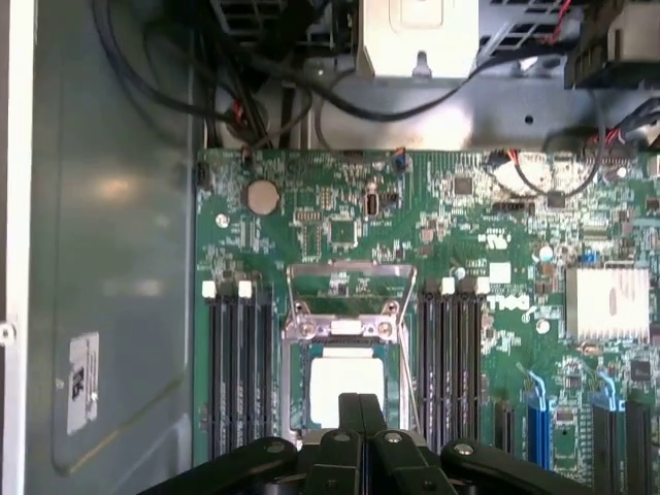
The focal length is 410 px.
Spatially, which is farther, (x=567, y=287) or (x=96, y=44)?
(x=567, y=287)

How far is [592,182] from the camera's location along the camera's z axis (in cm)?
25.0

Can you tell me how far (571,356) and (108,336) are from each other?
254 millimetres

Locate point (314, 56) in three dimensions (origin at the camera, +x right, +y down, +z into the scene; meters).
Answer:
(-0.010, -0.121, 0.249)

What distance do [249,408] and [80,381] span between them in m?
0.124

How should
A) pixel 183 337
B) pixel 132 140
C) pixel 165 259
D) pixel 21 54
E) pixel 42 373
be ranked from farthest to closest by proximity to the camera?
pixel 183 337
pixel 165 259
pixel 132 140
pixel 42 373
pixel 21 54

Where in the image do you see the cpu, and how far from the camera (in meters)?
[339, 378], 0.237 meters

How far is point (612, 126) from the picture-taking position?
9.85 inches

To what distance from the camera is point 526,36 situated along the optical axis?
0.763 ft

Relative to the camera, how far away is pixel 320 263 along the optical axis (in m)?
0.247

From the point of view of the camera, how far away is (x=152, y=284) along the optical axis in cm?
19.1

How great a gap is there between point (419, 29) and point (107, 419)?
19.7 centimetres

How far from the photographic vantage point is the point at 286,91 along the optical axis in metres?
0.266

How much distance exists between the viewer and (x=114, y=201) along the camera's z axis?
0.515ft

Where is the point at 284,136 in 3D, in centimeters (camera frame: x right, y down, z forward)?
(-2.9, -7.5, 26.4)

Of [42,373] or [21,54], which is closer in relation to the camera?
[21,54]

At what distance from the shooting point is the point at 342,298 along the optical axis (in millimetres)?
246

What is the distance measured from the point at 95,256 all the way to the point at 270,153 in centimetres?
13.1
